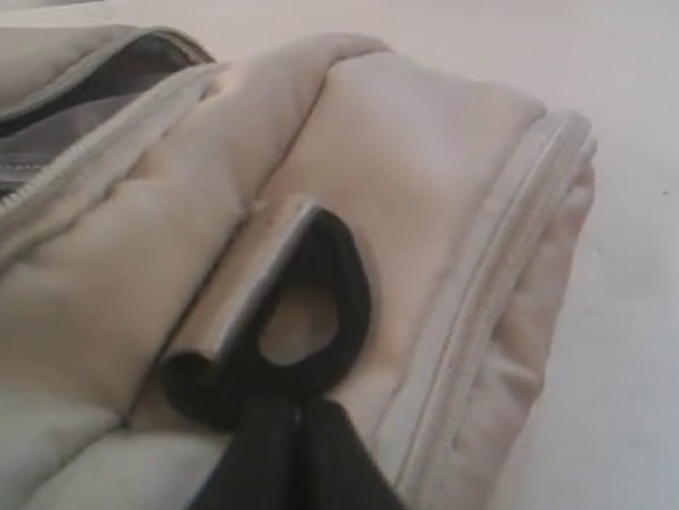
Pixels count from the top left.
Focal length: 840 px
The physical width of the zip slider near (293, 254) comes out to 1.2 inches.
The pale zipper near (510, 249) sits 6.6 inches from the camera.
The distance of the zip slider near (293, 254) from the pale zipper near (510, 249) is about 1.8 inches.
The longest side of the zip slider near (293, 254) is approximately 1.8 inches.
